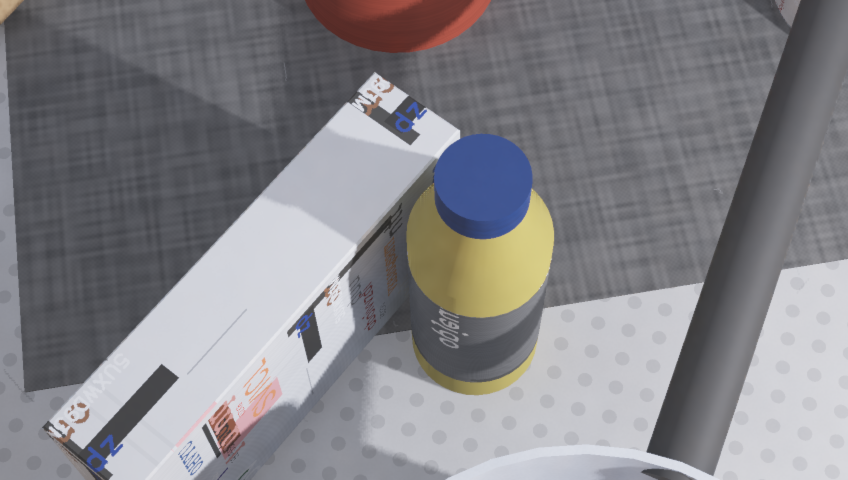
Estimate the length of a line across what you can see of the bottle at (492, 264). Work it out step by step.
Real span ≈ 4.6 cm
Edge pixels: (408, 264), (550, 264)
Span in the image = 550 − 408 = 142 px
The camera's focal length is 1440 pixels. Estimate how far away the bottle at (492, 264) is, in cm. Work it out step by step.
Distance = focal length × real span ÷ span in the image = 1440 × 4.6 ÷ 142 = 46.6 cm
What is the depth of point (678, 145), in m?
0.60
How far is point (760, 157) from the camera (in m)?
0.47
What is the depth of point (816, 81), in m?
0.47
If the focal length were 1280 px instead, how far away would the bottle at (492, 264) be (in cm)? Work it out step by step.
Distance = focal length × real span ÷ span in the image = 1280 × 4.6 ÷ 142 = 41.5 cm
